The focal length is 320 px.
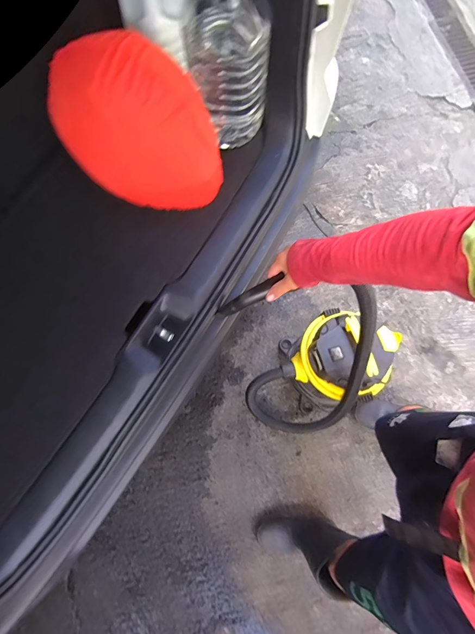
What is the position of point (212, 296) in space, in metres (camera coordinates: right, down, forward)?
(-0.056, -0.046, 0.710)

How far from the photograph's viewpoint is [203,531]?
1.113 m

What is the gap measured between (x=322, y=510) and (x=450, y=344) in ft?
2.732

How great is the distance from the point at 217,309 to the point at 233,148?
394mm

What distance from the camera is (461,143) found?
60.43 inches

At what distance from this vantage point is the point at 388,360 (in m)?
0.941

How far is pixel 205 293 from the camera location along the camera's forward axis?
0.704 meters

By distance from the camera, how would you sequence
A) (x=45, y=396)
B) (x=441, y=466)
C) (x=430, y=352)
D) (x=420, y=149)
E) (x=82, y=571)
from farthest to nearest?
(x=420, y=149) > (x=430, y=352) > (x=82, y=571) > (x=45, y=396) > (x=441, y=466)

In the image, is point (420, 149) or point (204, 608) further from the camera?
point (420, 149)

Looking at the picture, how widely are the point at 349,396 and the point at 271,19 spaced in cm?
89.6

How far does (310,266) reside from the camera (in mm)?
563

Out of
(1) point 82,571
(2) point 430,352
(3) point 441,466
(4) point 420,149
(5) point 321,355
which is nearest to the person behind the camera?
(3) point 441,466

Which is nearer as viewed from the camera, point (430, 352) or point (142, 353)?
point (142, 353)

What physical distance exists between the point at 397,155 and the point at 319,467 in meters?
1.442

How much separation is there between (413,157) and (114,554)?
2.053 m

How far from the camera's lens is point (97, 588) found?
1061 millimetres

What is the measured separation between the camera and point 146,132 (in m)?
0.574

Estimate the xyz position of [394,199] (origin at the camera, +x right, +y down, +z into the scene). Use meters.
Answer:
(0.727, -0.543, 1.480)

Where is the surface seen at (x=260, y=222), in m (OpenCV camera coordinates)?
(0.055, -0.225, 0.761)

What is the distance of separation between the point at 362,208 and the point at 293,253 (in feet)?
3.508

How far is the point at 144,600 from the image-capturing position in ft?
3.420

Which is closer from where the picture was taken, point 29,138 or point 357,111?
point 29,138

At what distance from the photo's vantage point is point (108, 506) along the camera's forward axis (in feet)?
2.194
